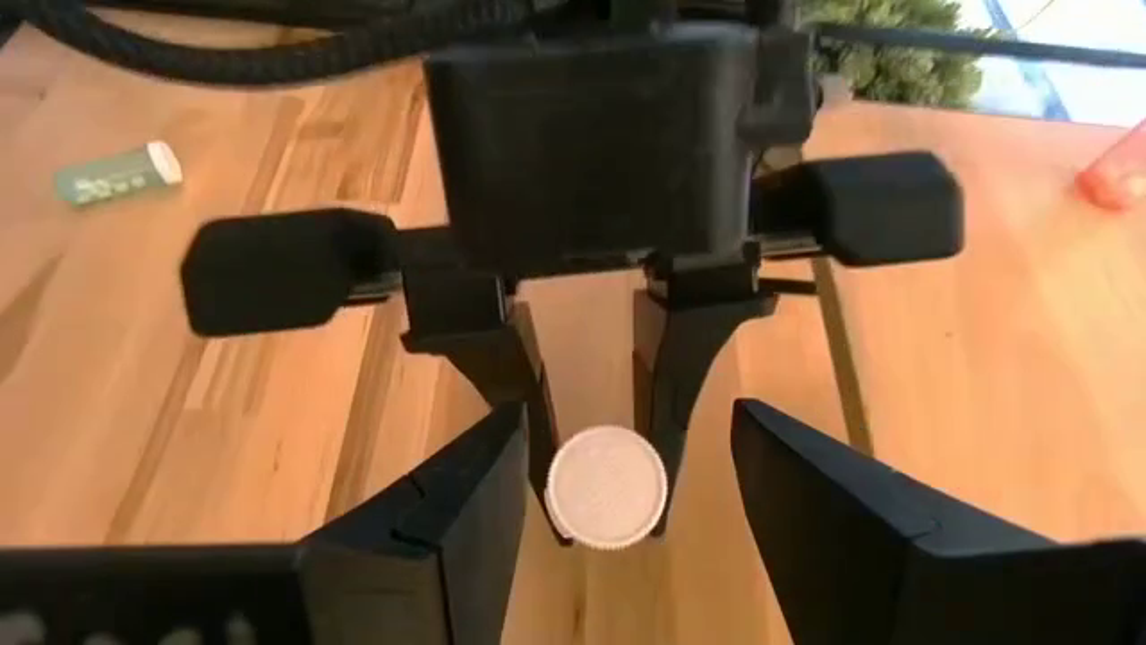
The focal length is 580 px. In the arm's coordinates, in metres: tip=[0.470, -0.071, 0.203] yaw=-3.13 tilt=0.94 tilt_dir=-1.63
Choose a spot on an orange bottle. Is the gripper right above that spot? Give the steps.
Orange bottle: at (1112, 181)
Spot straight below the gripper: (618, 470)
Offset right in the picture ≈ 0.209 m
Offset up in the picture ≈ 0.131 m
Picture right, in the arm's axes = (cos(yaw), sin(yaw)) = (cos(-3.13), sin(-3.13)) = (-1.000, -0.012)
Picture up, in the arm's axes = (-sin(yaw), cos(yaw)) = (0.012, -1.000)
Move = offset right · picture right + offset up · picture up = 0.209 · (-1.000, -0.012) + 0.131 · (0.012, -1.000) = (-0.207, -0.134) m
New position = tip + move = (0.470, -0.071) + (-0.207, -0.134) = (0.263, -0.205) m
Distance to move = √((-0.207)² + (-0.134)²) = 0.247 m
Lined up (within 0.02 m)? 0.247 ≥ 0.02, so no
